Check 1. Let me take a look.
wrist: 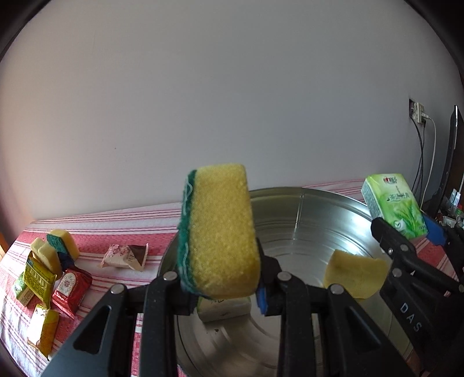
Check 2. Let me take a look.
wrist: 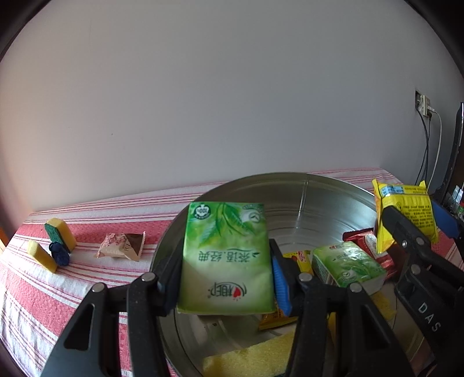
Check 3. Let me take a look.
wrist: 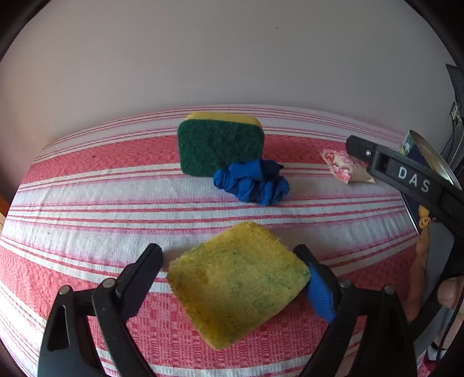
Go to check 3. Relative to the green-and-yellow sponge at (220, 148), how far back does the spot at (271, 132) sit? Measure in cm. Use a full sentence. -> The spot at (271, 132) sits deeper in the scene than the green-and-yellow sponge at (220, 148), by 7.7 centimeters.
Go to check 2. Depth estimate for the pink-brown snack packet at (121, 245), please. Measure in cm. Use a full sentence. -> Seen from the camera, the pink-brown snack packet at (121, 245) lies at a depth of 20.6 centimeters.
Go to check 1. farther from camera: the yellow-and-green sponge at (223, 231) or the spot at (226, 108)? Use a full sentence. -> Of the yellow-and-green sponge at (223, 231) and the spot at (226, 108), the one farther from the camera is the spot at (226, 108).
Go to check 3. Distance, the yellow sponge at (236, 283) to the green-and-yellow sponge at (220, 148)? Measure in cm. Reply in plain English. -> Straight-line distance, the yellow sponge at (236, 283) to the green-and-yellow sponge at (220, 148): 9.0 centimeters.
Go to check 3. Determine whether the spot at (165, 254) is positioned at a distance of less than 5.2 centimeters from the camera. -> No.
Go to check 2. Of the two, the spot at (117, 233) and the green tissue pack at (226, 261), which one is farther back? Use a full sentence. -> From the camera's viewpoint, the farther of the spot at (117, 233) and the green tissue pack at (226, 261) is the spot at (117, 233).
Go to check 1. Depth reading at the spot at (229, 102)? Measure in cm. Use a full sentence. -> Along the camera's viewing axis, the spot at (229, 102) is 28.2 centimeters out.
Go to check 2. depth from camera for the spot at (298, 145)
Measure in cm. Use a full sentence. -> The estimated depth of the spot at (298, 145) from the camera is 33.0 centimeters.
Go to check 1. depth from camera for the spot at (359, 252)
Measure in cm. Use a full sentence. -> The photo places the spot at (359, 252) at a depth of 18.3 centimeters.
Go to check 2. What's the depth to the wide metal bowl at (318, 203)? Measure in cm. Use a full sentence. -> The estimated depth of the wide metal bowl at (318, 203) from the camera is 22.7 centimeters.
